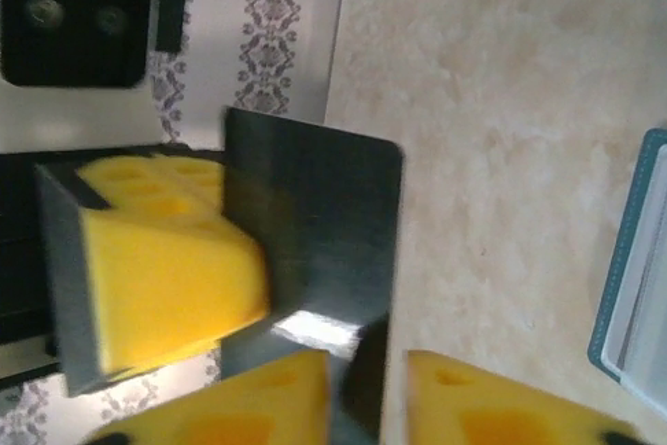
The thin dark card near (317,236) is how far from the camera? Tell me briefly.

Looks like 9 centimetres.

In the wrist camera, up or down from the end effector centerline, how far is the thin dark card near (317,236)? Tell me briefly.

A correction of 2 centimetres up.

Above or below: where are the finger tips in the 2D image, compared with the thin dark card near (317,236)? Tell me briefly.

In the 2D image, the finger tips are below the thin dark card near (317,236).

